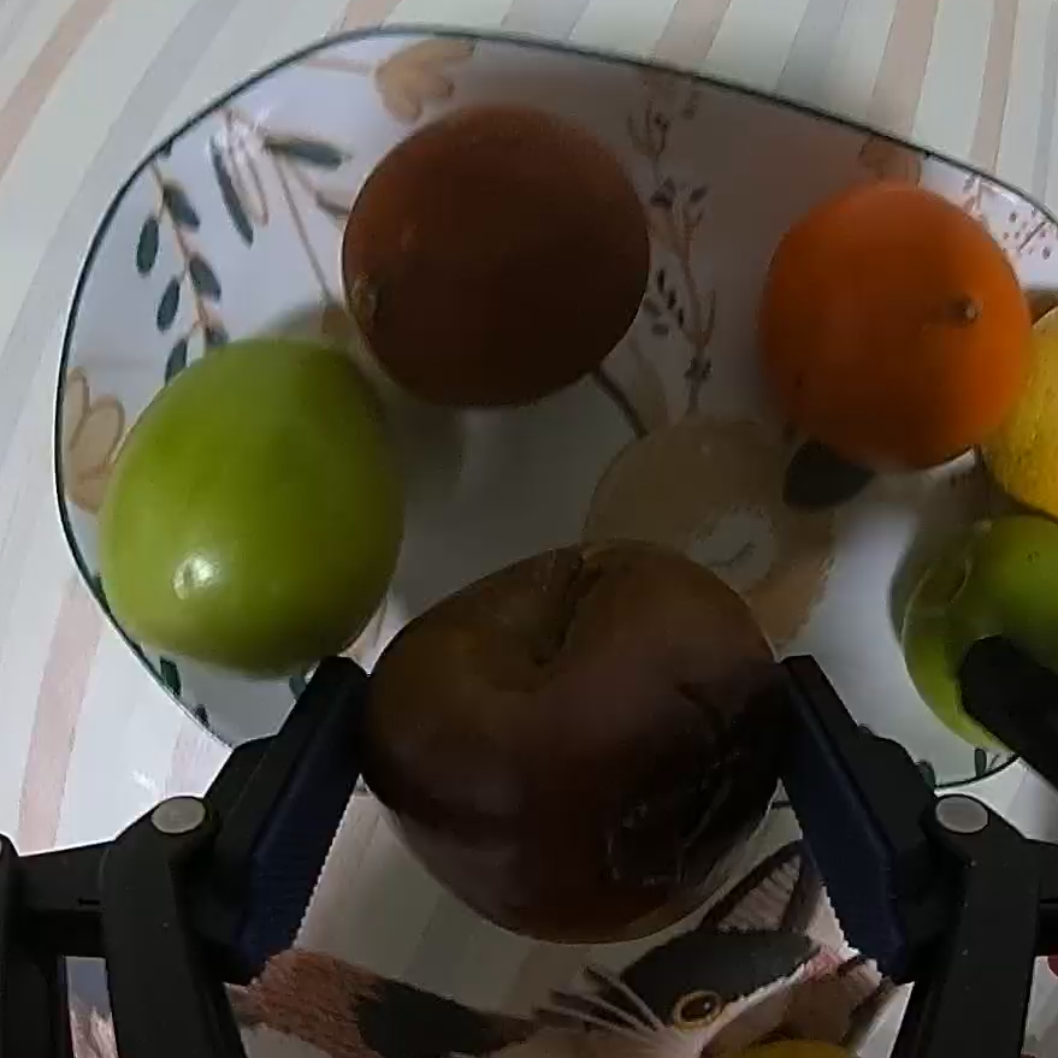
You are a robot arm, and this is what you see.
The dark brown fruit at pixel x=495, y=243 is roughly 50 millimetres across.
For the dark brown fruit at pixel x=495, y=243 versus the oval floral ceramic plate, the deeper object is the oval floral ceramic plate.
